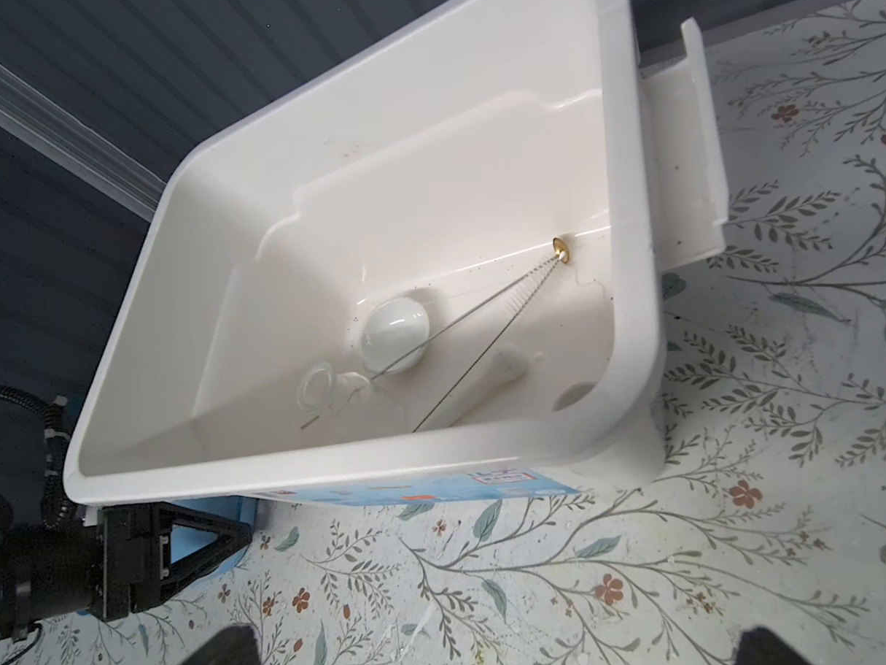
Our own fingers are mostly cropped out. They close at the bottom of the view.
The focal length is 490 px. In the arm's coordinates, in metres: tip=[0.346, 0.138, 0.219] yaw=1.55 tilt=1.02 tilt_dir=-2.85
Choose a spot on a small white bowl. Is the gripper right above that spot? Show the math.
Small white bowl: at (398, 323)
Spot straight below the gripper: (666, 649)
Offset right in the image: about -0.176 m
Offset up in the image: about 0.226 m
Image right, in the arm's axes = (cos(yaw), sin(yaw)) = (cos(1.55), sin(1.55)) = (0.021, 1.000)
Image up, in the arm's axes = (-sin(yaw), cos(yaw)) = (-1.000, 0.021)
Move = offset right * image right + offset up * image up = -0.176 * (0.021, 1.000) + 0.226 * (-1.000, 0.021) = (-0.230, -0.171) m
Target = tip + move = (0.346, 0.138) + (-0.230, -0.171) = (0.116, -0.033) m
Distance to move = sqrt((-0.230)^2 + (-0.171)^2) = 0.287 m
Lined up (within 0.02 m)? 0.287 >= 0.02, so no
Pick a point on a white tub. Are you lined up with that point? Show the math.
White tub: at (402, 180)
Spot straight below the gripper: (666, 649)
Offset right in the image: about -0.119 m
Offset up in the image: about 0.276 m
Image right, in the arm's axes = (cos(yaw), sin(yaw)) = (cos(1.55), sin(1.55)) = (0.021, 1.000)
Image up, in the arm's axes = (-sin(yaw), cos(yaw)) = (-1.000, 0.021)
Move = offset right * image right + offset up * image up = -0.119 * (0.021, 1.000) + 0.276 * (-1.000, 0.021) = (-0.278, -0.113) m
Target = tip + move = (0.346, 0.138) + (-0.278, -0.113) = (0.068, 0.025) m
Distance to move = sqrt((-0.278)^2 + (-0.113)^2) = 0.300 m
Lined up (within 0.02 m)? 0.300 >= 0.02, so no
